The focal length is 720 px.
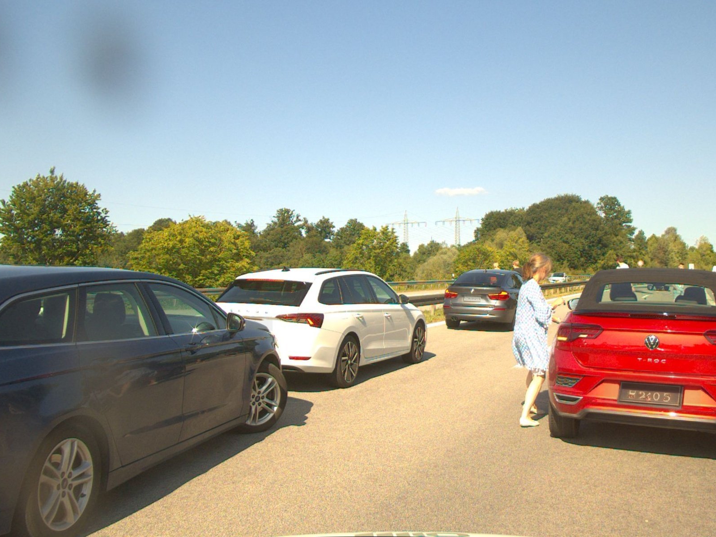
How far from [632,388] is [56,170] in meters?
38.3

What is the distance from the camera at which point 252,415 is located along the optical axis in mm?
6460

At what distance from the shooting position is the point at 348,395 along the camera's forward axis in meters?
8.70

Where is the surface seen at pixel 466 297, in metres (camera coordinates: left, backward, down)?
(-2.68, -17.70, 0.68)

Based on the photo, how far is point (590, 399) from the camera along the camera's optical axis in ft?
19.4

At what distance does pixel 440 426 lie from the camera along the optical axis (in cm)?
710

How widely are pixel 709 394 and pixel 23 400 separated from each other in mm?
4833

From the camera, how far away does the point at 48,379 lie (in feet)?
12.6

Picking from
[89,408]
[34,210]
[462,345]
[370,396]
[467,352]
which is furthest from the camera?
[34,210]

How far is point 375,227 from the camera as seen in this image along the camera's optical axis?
76.0m

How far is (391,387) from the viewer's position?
30.4 ft

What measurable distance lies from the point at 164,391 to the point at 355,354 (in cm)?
468

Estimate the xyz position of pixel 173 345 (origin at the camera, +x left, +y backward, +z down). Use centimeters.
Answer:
(127, -499, 50)

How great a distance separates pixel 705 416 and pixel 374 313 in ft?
16.7

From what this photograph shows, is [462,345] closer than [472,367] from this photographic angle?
No

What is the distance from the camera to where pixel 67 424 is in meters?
3.93

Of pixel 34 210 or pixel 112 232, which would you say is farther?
pixel 112 232

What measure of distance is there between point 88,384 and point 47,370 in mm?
269

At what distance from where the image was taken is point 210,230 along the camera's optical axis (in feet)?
155

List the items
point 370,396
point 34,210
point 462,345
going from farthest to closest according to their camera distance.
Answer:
1. point 34,210
2. point 462,345
3. point 370,396

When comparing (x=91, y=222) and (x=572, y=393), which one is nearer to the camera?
(x=572, y=393)

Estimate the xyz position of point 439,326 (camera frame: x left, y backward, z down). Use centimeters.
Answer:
(-210, -1850, 143)

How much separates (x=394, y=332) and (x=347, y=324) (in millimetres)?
1584
